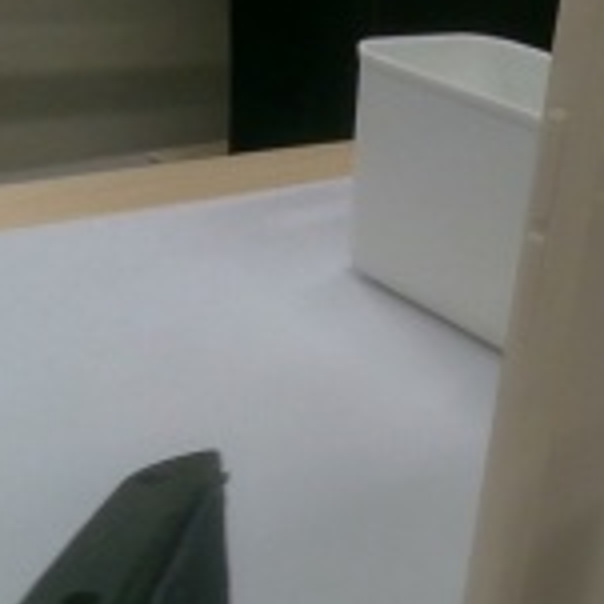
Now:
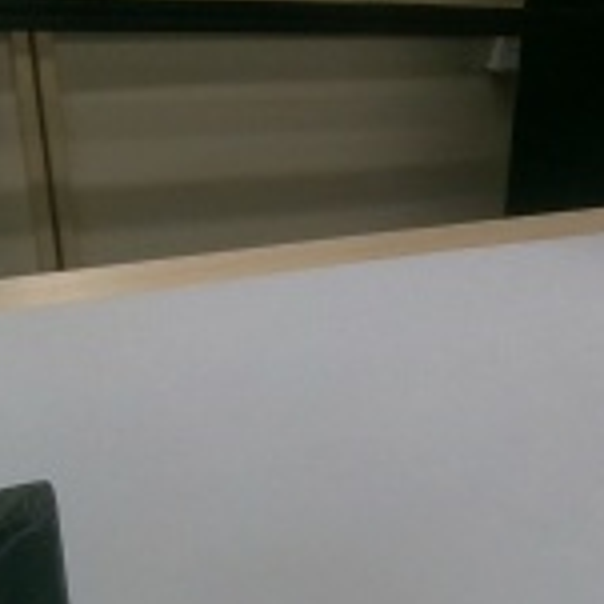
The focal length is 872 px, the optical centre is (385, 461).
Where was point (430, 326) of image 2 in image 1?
out of view
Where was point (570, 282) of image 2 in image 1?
[148, 277]
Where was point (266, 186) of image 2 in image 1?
out of view
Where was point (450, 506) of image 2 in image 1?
out of view
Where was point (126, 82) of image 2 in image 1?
out of view
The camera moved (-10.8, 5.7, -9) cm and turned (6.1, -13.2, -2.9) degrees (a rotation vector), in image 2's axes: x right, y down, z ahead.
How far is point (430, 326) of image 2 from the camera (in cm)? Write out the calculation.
In image 1: out of view, so can't triangulate
Estimated depth ≈ 40.2 cm
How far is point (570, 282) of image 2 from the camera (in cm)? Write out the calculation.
In image 1: (148, 277)
Lens distortion: small
Without the rotation = (148, 277) rotated by (-6.1, 13.2, 2.9) degrees = (363, 371)
Parallax in x = 363 - 570 = -207 px
Pixels from centre = 363 - 385 = -22 px
Depth = (focal length · move right - pixels from centre · move ahead) / parallax = (872 · (-10.8) - (-22) · (-9)) / (-207) = (-9417.6 - 198) / (-207) = -9615.6 / (-207) = 46.5 cm
